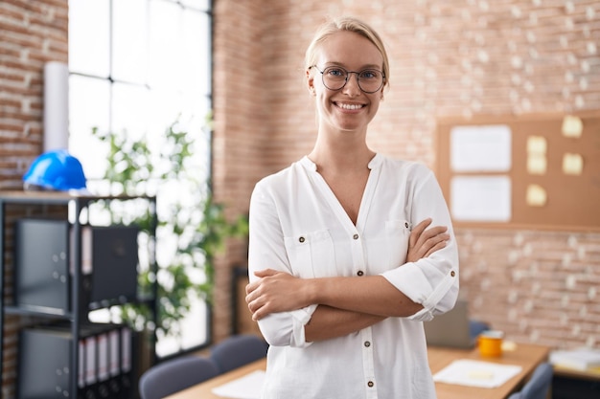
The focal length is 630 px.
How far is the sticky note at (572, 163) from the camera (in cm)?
459.0
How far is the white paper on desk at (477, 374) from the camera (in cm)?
275.4
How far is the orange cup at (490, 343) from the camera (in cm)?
311.1
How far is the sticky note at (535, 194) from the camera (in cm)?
472.3
